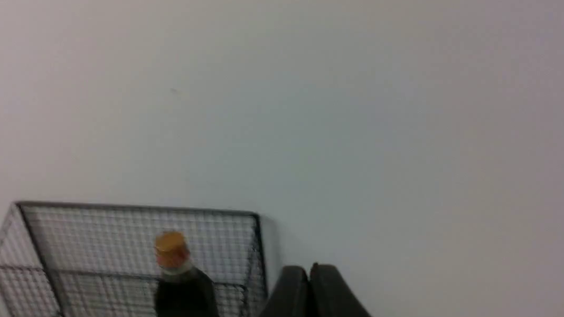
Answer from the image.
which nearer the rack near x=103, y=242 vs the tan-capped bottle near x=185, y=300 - the tan-capped bottle
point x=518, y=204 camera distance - 556 millimeters
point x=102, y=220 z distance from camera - 684 millimeters
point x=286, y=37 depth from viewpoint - 510 millimeters
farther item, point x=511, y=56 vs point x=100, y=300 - point x=100, y=300
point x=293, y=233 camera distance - 630 millimeters
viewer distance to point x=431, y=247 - 604 millimeters
